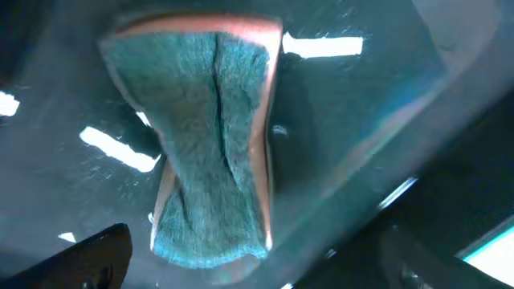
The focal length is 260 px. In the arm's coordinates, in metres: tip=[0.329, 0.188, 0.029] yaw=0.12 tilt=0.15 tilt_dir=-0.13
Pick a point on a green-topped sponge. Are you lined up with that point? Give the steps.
Green-topped sponge: at (213, 137)
Where the gripper would land: (251, 210)
Error right in the image ~ -0.013 m
Error up in the image ~ 0.033 m
Image right, in the arm's axes = (cos(yaw), sin(yaw)) = (cos(0.12), sin(0.12)) = (0.993, 0.120)
Image up, in the arm's axes = (-sin(yaw), cos(yaw)) = (-0.120, 0.993)
Move = error right * image right + error up * image up = -0.013 * (0.993, 0.120) + 0.033 * (-0.120, 0.993) = (-0.017, 0.031) m
New position = tip + move = (0.329, 0.188) + (-0.017, 0.031) = (0.312, 0.219) m
Length of the move = sqrt((-0.017)**2 + 0.031**2) = 0.035 m
Lined up (within 0.02 m)? 0.035 >= 0.02, so no
